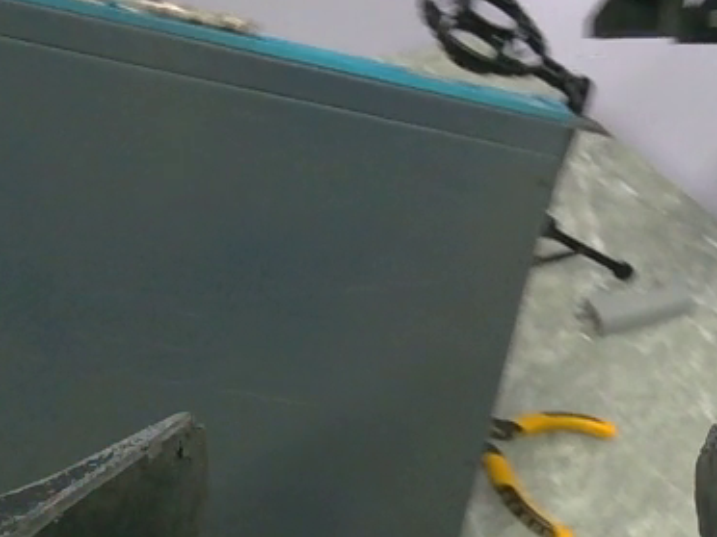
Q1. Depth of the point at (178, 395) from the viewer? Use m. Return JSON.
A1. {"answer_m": 0.443}

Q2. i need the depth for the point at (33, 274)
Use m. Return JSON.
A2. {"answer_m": 0.422}

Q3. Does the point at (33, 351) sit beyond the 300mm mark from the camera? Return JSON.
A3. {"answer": true}

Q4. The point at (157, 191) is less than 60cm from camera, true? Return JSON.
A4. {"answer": true}

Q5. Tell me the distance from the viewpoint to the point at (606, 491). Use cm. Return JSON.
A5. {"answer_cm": 57.8}

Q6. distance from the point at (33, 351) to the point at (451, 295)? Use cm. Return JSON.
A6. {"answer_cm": 20.9}

